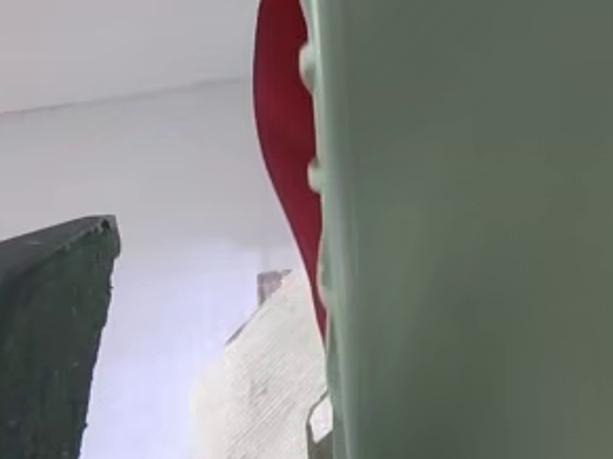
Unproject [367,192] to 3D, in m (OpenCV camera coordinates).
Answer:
(0.004, -0.003, 0.060)

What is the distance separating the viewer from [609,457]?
6.3 centimetres

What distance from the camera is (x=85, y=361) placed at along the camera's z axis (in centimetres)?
9.1

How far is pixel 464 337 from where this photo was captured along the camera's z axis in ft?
0.20

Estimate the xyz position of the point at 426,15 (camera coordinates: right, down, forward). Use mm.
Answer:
(9, -16, 59)

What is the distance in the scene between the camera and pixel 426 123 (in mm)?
60

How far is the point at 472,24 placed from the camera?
2.35 inches

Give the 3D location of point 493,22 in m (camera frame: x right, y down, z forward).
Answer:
(0.014, -0.015, 0.060)

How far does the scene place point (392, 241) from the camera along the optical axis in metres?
0.06

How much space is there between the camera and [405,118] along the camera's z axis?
0.197 ft

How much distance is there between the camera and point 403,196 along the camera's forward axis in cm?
6.0

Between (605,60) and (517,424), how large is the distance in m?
0.03

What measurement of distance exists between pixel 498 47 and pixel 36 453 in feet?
0.18

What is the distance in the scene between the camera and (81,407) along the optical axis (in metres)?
0.09

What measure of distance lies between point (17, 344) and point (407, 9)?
44 mm

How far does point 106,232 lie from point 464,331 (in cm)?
5.4
